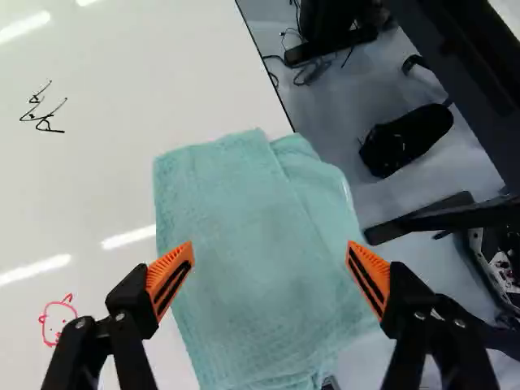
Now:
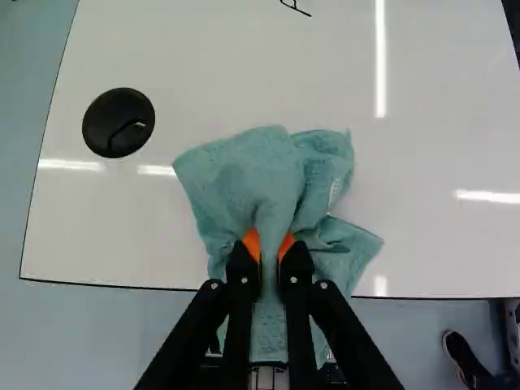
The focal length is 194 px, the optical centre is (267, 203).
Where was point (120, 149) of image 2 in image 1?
out of view
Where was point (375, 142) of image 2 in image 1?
[148, 237]
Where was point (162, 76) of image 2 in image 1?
out of view
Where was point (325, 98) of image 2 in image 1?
[91, 211]
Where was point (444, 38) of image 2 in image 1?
[194, 102]
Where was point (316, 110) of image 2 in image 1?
[85, 227]
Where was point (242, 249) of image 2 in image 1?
moved
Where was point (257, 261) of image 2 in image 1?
moved
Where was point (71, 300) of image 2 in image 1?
out of view
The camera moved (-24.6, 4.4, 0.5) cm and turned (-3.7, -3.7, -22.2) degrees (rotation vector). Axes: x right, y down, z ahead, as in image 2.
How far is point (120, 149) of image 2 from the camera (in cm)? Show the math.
Same point in image 1: out of view, so can't triangulate
Estimated depth ≈ 22.5 cm
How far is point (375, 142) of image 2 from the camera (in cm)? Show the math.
Same point in image 1: (148, 237)
Lens distortion: small
Without the rotation = (148, 237) rotated by (3.7, 3.7, 22.2) degrees = (163, 180)
Shift in x = 163 − 375 = -212 px
Pixels from centre = 163 − 267 = -104 px
Depth = (focal length × move right − pixels from centre × move ahead) ÷ shift = (194 × (-24.6) − (-104) × 0.5) ÷ (-212) = (-4772.4 − (-52)) ÷ (-212) = -4720.4 ÷ (-212) = 22.3 cm
